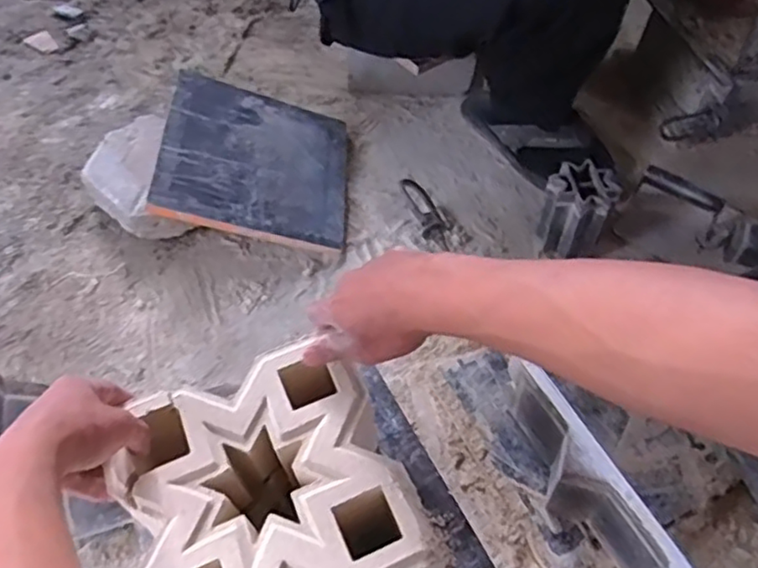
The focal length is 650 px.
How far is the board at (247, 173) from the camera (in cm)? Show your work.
Edge pixels: (161, 141), (346, 188)
Physical size: about 26.0 cm
Apparent size = sqrt((346 - 161)^2 + (188 - 141)^2) = 191 px
Distance = focal length * physical size / apparent size = 650 * 26.0 / 191 = 88.5 cm
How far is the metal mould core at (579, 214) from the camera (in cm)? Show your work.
Edge pixels: (589, 159), (542, 257)
Physical size: about 13.9 cm
Apparent size = sqrt((589 - 542)^2 + (257 - 159)^2) = 109 px
Distance = focal length * physical size / apparent size = 650 * 13.9 / 109 = 82.9 cm
